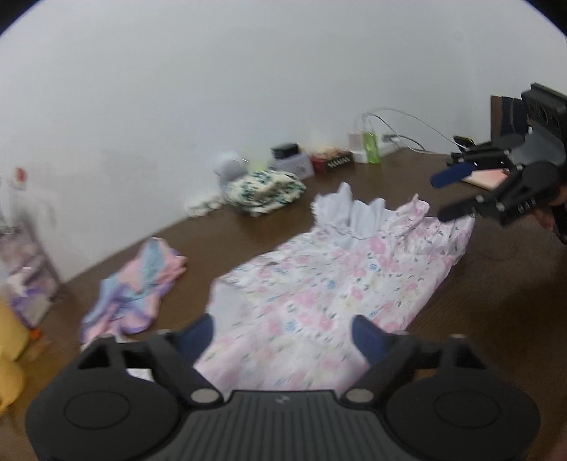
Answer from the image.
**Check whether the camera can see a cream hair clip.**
No.

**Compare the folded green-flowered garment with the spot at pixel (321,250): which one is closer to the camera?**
The spot at pixel (321,250).

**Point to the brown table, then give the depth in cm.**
(496,301), 21.4 cm

